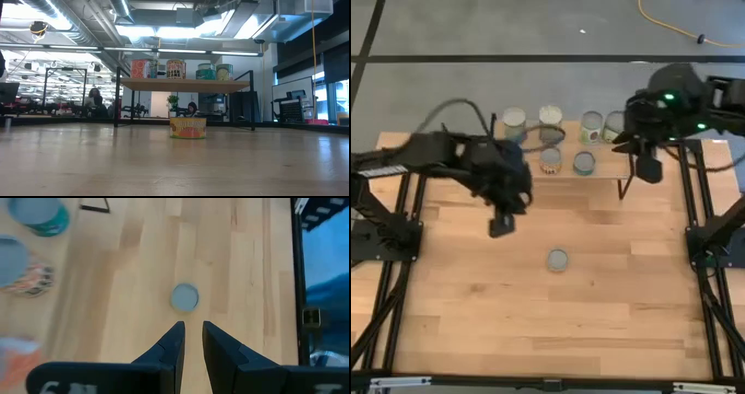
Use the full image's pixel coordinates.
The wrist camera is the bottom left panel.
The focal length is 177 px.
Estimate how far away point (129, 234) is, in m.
0.442
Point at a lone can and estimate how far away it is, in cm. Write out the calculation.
Pixel: (185, 298)
Endpoints: (184, 283), (184, 311)
Apparent size = 311 - 283 = 28 px
Actual size ≈ 6.5 cm
Depth = focal length * actual size / apparent size = 177 * 6.5 / 28 = 41.1 cm
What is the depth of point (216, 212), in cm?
48.8
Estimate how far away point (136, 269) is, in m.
0.425
